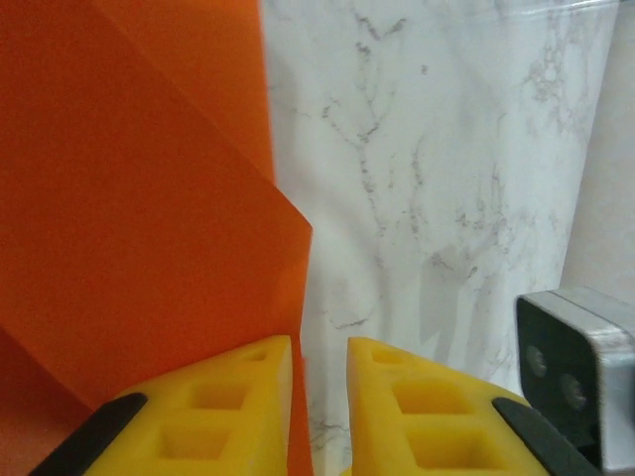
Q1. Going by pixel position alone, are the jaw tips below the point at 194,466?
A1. No.

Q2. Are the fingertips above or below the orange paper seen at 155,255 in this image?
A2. In the image, the fingertips are below the orange paper seen at 155,255.

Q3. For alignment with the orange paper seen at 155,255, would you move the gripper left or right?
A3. Going by the photo, left.

